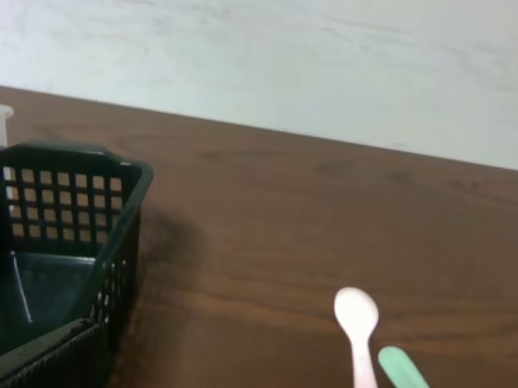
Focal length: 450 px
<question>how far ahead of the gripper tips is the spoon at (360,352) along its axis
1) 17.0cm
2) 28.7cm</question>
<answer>1) 17.0cm</answer>
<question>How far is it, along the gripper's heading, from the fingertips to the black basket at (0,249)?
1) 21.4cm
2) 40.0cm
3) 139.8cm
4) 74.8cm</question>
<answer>1) 21.4cm</answer>
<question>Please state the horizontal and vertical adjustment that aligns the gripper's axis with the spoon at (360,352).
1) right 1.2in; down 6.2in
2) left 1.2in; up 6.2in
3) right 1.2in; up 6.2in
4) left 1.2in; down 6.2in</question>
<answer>1) right 1.2in; down 6.2in</answer>
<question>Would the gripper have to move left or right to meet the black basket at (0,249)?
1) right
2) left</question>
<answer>2) left</answer>
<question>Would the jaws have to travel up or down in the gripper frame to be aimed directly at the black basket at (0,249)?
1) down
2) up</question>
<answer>1) down</answer>
